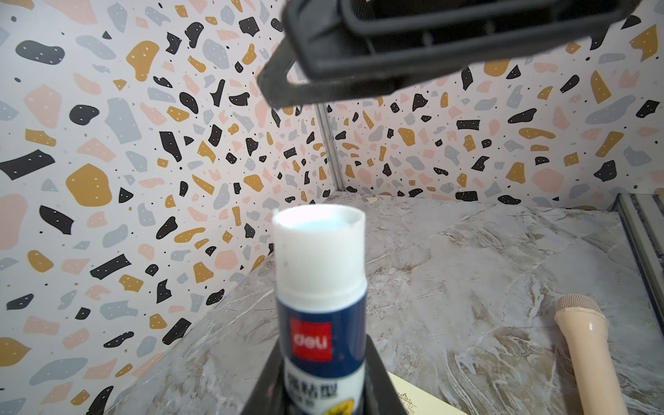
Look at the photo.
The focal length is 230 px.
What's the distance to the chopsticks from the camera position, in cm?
I can't spot any chopsticks.

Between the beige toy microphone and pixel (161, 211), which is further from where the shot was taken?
It's pixel (161, 211).

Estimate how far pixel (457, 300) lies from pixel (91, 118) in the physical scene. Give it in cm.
Around 68.8 cm.

